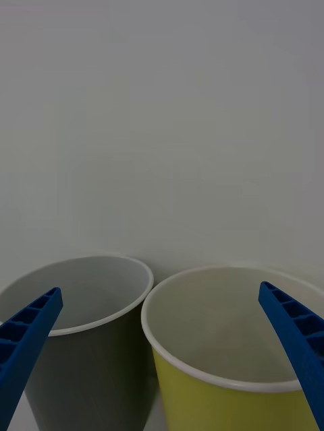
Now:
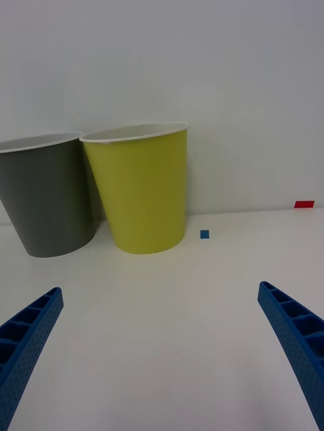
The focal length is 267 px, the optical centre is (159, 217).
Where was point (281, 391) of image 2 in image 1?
out of view
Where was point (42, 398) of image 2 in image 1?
out of view
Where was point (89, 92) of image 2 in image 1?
[172, 217]
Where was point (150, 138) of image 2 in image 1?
[288, 393]
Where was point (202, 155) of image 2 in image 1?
out of view
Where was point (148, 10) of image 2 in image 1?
[285, 115]
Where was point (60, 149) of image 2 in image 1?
[113, 328]
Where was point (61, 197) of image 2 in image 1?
[103, 395]
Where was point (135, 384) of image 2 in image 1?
out of view
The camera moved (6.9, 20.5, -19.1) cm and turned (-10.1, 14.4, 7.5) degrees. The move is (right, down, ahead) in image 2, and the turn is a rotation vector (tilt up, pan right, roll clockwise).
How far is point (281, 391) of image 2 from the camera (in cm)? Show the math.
Match in image 1: out of view, so can't triangulate
Depth ≈ 26.7 cm
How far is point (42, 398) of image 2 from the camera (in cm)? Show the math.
Match in image 1: out of view, so can't triangulate
Depth ≈ 28.5 cm
